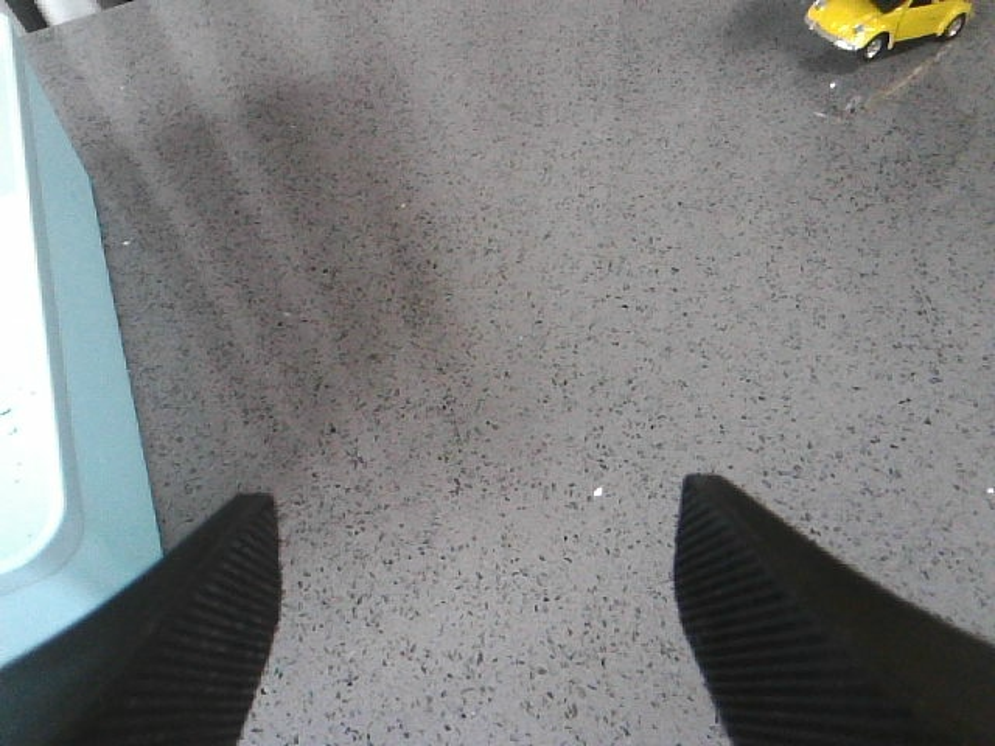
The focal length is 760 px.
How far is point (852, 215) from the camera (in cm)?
39.3
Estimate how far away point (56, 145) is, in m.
0.402
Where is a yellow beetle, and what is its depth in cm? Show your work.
Pixel: (865, 27)
Opposite edges: (812, 30), (961, 30)
Span in the image = 961 − 812 = 149 px
True span ≈ 9.4 cm
Distance from the camera = focal length × true span / span in the image = 760 × 9.4 / 149 = 47.9 cm
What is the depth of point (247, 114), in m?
0.494
